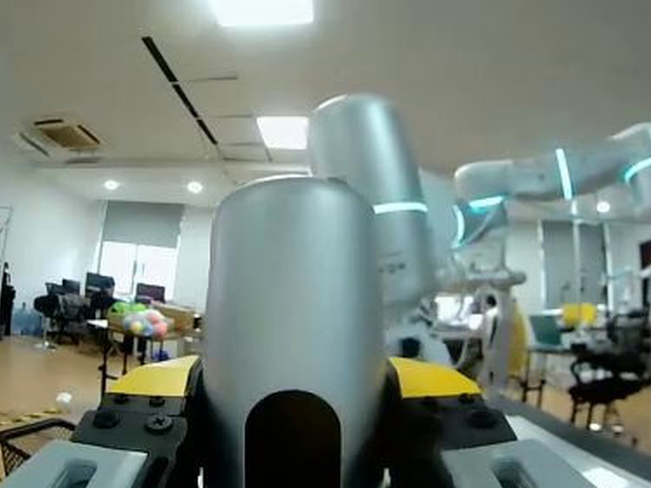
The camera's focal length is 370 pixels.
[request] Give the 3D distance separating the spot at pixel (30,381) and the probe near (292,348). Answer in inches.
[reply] They're about 138.1 in apart.
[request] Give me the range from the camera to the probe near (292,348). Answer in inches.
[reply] The depth is 3.2 in.
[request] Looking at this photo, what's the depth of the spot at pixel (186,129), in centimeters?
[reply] It's about 339.0 cm away.
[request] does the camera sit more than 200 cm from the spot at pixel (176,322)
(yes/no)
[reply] yes
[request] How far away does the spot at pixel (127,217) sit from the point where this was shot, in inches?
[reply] About 202.9 in from the camera.
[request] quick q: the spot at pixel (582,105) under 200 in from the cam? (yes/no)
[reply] yes
